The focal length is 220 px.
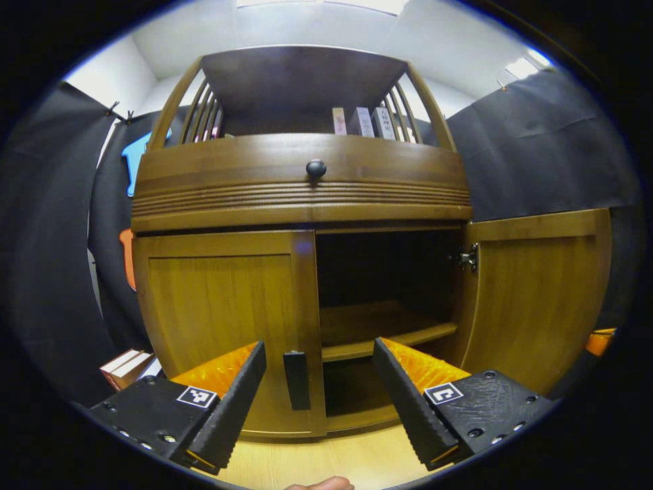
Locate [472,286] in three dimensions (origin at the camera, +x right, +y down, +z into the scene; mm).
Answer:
(234, 74, 287)

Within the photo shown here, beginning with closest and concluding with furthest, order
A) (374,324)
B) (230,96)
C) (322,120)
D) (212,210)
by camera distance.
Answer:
(212,210) → (374,324) → (230,96) → (322,120)

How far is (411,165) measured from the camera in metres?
0.294

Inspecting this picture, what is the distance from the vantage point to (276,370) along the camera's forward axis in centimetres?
25.9

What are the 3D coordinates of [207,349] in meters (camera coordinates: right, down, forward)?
(-0.167, 0.166, 0.239)

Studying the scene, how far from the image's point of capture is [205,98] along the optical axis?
38.9cm

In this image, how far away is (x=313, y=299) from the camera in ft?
0.886

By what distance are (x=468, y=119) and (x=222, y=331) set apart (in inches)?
53.82

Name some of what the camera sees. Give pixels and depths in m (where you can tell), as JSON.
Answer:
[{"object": "wooden shoe cabinet", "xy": [297, 197], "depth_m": 0.261}, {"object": "round knob", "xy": [315, 168], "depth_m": 0.252}, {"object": "inner shelf", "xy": [379, 331], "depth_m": 0.356}, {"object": "wooden floor", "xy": [325, 456]}, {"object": "dark vertical handle", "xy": [297, 380], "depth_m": 0.247}]

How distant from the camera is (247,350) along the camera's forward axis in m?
0.124

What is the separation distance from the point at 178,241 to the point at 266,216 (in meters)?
0.121

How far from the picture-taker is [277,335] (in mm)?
262

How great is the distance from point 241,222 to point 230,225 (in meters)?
0.014

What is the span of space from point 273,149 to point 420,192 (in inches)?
8.63

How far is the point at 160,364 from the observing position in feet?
0.711

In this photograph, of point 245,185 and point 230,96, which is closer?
point 245,185

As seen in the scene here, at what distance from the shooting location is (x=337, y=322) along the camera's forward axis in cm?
41.3

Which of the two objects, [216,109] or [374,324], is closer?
[374,324]
